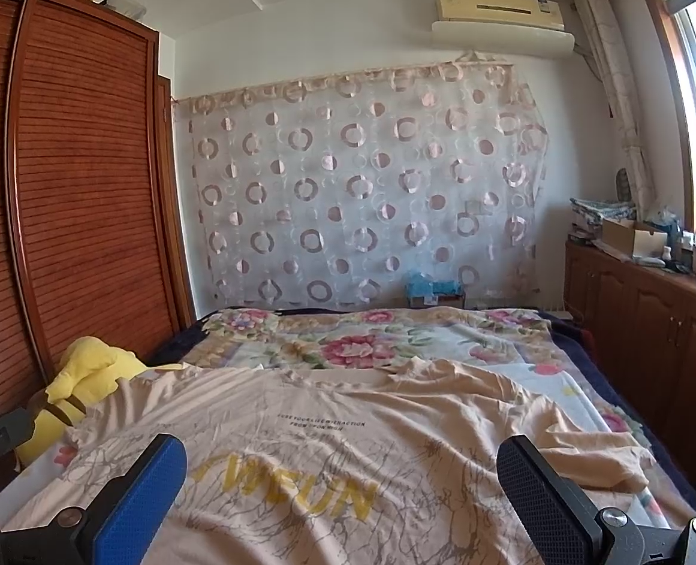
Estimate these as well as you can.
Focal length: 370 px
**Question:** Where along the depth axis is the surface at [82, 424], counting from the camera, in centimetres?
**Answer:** Somewhere near 38.6 cm.

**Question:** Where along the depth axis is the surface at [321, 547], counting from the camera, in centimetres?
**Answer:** Somewhere near 20.9 cm.

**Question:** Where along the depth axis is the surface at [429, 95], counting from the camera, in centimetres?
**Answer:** Somewhere near 192.8 cm.

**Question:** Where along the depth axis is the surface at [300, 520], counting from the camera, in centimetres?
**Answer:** Somewhere near 23.9 cm.

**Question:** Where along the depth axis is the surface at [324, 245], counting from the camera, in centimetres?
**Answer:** Somewhere near 220.0 cm.

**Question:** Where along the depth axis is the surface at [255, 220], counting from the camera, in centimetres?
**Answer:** Somewhere near 222.0 cm.

